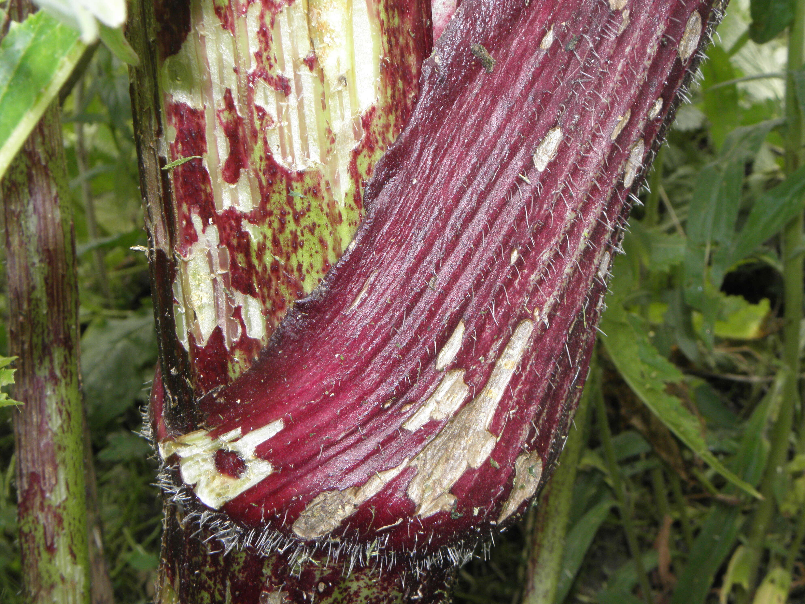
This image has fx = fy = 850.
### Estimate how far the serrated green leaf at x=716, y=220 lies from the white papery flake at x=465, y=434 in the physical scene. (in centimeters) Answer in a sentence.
Measured point to point, the white papery flake at x=465, y=434 and the serrated green leaf at x=716, y=220 are 15.9 cm apart.

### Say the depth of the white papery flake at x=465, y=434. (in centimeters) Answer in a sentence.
Relative to the camera, the white papery flake at x=465, y=434 sits at a depth of 17.6 cm.

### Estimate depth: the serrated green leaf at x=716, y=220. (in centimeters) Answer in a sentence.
The distance between the camera and the serrated green leaf at x=716, y=220 comes out to 29.1 cm.

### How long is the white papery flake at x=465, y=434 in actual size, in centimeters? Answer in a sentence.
Lengthwise, the white papery flake at x=465, y=434 comes in at around 4.6 cm.

